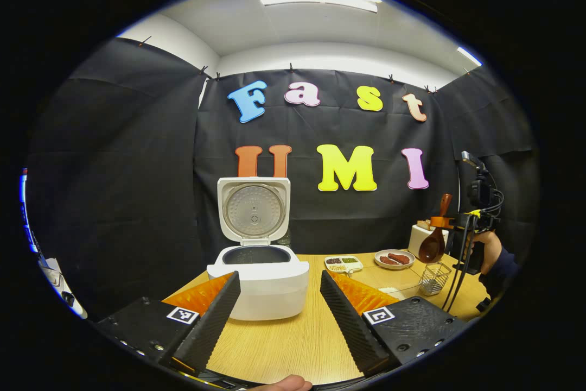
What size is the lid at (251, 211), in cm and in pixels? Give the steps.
True size ≈ 22.4 cm
Edges: (218, 211), (288, 211)
Size in the image = 288 - 218 = 70 px
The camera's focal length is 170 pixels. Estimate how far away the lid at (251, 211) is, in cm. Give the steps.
Depth = focal length * true size / size in the image = 170 * 22.4 / 70 = 54.4 cm
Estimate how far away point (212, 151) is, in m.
0.901
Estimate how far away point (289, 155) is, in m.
0.910
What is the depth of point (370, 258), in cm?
70.2
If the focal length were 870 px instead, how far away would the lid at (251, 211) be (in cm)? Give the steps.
Depth = focal length * true size / size in the image = 870 * 22.4 / 70 = 278.4 cm
